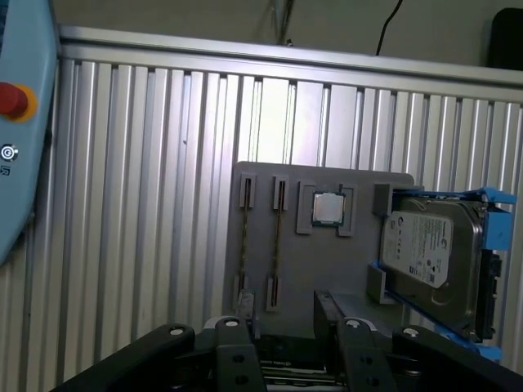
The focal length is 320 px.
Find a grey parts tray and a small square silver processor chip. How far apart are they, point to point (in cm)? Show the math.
Grey parts tray: pixel (325, 249), depth ≈ 36.6 cm
Small square silver processor chip: pixel (328, 208), depth ≈ 35.3 cm
Gap in the image plane ≈ 4.7 cm
Depth gap = 36.6 - 35.3 = 1.3 cm
Total distance = √(gap in the image plane² + depth gap²) = √(4.7² + 1.3²) = 4.9 cm
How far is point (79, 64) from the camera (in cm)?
35.5
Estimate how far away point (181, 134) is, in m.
0.361
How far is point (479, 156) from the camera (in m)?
0.381
